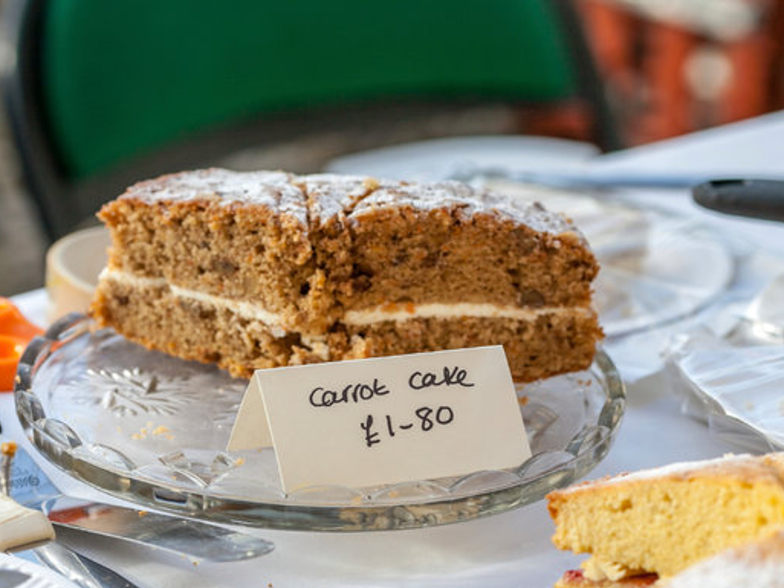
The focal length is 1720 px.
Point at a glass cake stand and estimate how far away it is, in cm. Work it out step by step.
Position in the image: (199, 405)
Opposite edges: (20, 419), (589, 469)
Size in the image = √((589 − 20)² + (469 − 419)²) = 571 px
Real size ≈ 24.9 cm
Depth = focal length × real size ÷ size in the image = 1720 × 24.9 ÷ 571 = 75.0 cm
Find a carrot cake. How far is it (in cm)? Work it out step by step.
Position in the image: (344, 271)
Opposite edges: (110, 257), (587, 284)
Size in the image = √((587 − 110)² + (284 − 257)²) = 478 px
Real size ≈ 22.7 cm
Depth = focal length × real size ÷ size in the image = 1720 × 22.7 ÷ 478 = 81.7 cm
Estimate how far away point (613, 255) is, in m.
0.97
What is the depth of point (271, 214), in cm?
79.0
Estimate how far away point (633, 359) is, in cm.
86.6
